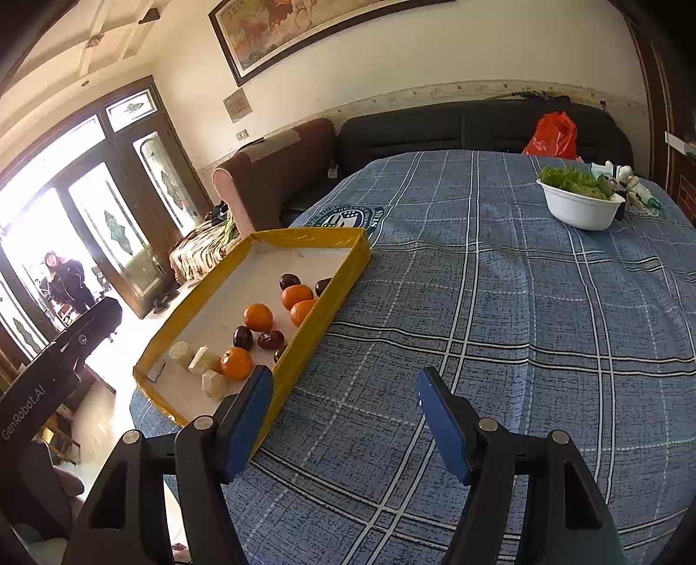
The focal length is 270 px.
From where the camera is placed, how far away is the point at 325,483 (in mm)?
165

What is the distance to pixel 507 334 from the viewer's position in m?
0.211

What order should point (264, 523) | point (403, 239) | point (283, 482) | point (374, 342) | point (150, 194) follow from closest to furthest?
point (264, 523) → point (283, 482) → point (374, 342) → point (403, 239) → point (150, 194)

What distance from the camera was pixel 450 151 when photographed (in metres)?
0.607

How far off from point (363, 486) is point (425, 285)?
0.213 meters

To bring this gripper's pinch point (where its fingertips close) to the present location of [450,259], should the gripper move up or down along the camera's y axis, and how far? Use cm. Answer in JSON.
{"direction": "up", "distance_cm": 8.7}

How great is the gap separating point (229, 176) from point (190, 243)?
132.4 cm

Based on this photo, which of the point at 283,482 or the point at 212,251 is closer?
the point at 283,482

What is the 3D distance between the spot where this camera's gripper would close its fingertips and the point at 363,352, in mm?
123

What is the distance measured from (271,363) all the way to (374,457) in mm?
150

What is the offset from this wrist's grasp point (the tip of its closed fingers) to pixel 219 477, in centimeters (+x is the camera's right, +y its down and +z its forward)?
(-3.5, 1.2, -7.4)

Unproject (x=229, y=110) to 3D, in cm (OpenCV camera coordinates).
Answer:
(-110.9, -183.5, 193.2)

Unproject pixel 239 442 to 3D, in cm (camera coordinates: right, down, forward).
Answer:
(-3.3, 4.4, 7.0)

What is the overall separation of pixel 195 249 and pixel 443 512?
233.2 centimetres

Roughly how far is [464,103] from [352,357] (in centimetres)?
159.3

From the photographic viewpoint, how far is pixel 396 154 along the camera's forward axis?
4.613 feet

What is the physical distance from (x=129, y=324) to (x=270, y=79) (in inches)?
118.41

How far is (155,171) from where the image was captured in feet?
7.431

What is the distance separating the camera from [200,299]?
0.376 meters

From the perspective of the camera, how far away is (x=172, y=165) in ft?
7.942

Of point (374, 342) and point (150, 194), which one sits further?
point (150, 194)

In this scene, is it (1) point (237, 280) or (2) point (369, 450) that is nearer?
(2) point (369, 450)

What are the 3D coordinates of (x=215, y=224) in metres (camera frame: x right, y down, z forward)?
(-1.220, -0.718, 2.262)

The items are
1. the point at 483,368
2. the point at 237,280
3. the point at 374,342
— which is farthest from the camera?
the point at 237,280

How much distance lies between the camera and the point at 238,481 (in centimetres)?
17.5

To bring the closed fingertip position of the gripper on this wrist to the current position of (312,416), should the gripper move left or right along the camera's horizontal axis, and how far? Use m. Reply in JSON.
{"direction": "left", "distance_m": 0.028}

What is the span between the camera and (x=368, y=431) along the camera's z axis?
19.0 centimetres
